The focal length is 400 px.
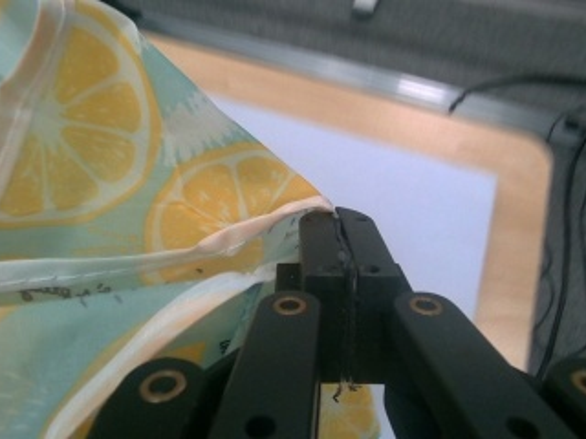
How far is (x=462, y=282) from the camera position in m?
0.242

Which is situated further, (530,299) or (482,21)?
(482,21)

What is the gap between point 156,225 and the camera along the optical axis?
0.205m

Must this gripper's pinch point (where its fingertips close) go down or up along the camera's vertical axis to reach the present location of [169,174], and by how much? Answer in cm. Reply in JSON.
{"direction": "up", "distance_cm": 3.0}

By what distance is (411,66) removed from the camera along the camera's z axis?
3.906ft

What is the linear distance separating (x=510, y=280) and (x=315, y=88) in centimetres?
20.8

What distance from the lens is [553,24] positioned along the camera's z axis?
125.7 centimetres

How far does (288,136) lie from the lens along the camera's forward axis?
0.293 metres

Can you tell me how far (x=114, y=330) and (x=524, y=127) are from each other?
120.6 cm

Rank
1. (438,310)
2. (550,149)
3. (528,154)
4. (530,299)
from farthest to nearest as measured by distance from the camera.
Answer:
(550,149) → (528,154) → (530,299) → (438,310)

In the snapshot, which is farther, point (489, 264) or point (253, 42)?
point (253, 42)

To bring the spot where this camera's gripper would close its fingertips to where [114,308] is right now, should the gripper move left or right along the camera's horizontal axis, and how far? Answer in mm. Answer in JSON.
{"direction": "left", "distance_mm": 96}

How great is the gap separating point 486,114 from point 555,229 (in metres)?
0.369

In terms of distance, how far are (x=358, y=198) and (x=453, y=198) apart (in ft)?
0.211

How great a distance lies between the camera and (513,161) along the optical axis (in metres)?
0.290

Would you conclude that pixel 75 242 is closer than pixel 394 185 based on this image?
Yes

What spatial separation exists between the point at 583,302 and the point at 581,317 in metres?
0.036

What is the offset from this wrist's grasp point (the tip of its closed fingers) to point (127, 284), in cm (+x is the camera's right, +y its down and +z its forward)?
(-9.0, 2.5, 7.9)

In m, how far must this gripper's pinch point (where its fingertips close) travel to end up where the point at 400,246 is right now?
0.152

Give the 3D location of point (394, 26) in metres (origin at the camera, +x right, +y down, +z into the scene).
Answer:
(0.325, -0.617, 1.259)

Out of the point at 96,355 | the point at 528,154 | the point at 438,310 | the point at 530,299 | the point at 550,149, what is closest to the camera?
the point at 438,310

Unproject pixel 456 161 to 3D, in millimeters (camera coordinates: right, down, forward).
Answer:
(121, -43, 292)

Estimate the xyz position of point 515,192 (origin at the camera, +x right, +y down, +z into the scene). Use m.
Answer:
(0.159, -0.019, 0.280)

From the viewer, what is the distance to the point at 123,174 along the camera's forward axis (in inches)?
8.37

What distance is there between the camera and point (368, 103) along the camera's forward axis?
32.2 cm

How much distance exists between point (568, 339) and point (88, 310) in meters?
0.993

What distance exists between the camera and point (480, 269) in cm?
24.6
